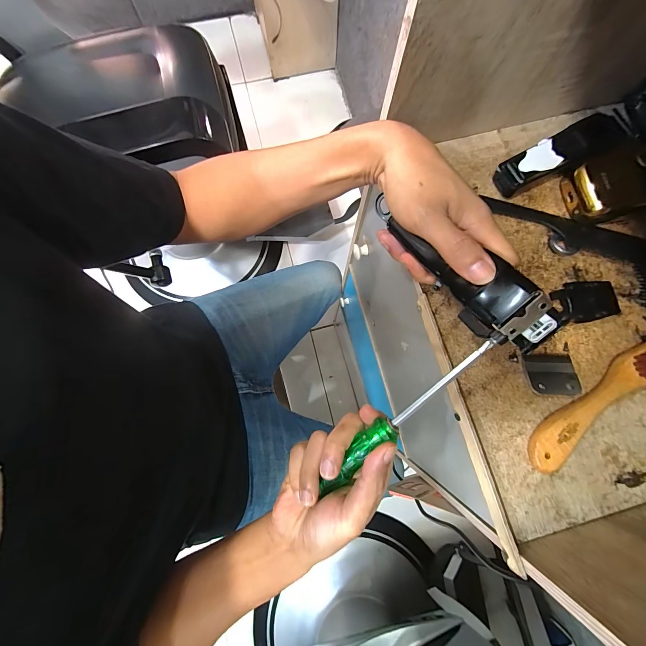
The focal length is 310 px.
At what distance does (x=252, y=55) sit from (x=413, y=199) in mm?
1681

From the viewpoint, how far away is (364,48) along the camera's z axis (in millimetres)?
1063

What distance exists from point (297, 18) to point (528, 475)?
1.615 metres

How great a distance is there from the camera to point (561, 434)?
0.840 feet

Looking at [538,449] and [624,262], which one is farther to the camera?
[624,262]

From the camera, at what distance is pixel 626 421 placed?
0.894 feet

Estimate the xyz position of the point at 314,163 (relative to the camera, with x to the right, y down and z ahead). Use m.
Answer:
(-0.007, -0.147, 0.281)

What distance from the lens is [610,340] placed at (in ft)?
0.941

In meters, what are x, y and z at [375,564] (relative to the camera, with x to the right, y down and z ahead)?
(0.169, 0.773, 0.977)

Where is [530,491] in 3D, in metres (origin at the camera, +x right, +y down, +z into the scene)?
(0.177, 0.143, 0.260)

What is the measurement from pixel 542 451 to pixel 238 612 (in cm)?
31.6

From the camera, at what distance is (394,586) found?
922mm

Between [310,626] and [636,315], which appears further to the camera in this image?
[310,626]

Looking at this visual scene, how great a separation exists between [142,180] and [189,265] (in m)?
0.888

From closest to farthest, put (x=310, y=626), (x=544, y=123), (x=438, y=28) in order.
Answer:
(x=438, y=28)
(x=544, y=123)
(x=310, y=626)

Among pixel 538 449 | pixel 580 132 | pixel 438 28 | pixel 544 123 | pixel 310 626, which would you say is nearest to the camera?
pixel 438 28

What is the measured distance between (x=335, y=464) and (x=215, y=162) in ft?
1.057

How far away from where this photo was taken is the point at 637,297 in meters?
0.294

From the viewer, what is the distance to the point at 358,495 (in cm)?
23.4

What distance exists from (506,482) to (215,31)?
2.106 m

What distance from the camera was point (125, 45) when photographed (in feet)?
2.297

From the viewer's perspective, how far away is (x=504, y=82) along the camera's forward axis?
10.50 inches

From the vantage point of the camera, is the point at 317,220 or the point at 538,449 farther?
the point at 317,220
